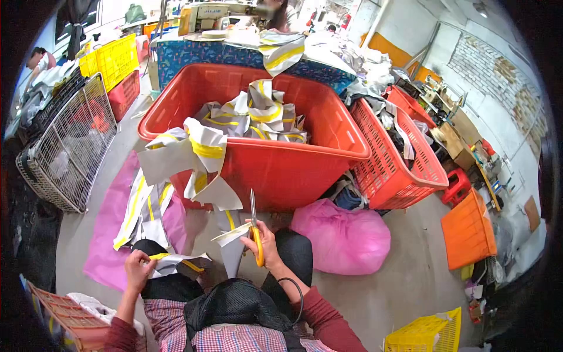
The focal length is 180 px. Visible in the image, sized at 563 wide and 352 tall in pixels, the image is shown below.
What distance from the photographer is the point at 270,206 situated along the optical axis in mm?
888

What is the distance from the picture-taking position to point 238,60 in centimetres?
78.3

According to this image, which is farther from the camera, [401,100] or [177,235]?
[401,100]

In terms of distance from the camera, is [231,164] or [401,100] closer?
[231,164]

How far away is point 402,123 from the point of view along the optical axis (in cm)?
98.2

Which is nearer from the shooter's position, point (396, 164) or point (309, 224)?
point (396, 164)

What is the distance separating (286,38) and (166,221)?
113.9 cm

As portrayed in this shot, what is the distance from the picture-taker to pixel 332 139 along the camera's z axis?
871 mm

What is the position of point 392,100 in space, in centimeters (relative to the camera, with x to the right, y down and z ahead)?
(148.5, -100.4, 182.7)

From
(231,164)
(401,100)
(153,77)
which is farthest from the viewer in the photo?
(401,100)

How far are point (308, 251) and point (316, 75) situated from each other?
875mm

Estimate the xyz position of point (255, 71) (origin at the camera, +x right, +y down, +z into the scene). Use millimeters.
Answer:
(-124, -585, 868)

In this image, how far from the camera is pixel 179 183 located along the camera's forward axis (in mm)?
670

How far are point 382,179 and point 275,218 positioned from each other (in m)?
0.589

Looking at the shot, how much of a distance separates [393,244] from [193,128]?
1.495m

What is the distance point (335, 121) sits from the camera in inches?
33.48

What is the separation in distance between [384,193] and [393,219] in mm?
680

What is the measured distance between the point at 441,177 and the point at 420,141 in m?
0.280

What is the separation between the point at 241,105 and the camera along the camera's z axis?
88.4 centimetres

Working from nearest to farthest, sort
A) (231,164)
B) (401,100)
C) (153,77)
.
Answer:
(231,164)
(153,77)
(401,100)

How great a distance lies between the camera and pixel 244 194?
2.478 ft

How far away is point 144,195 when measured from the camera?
0.796 meters

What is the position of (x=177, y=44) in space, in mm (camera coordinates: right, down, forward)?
(-508, -678, 620)
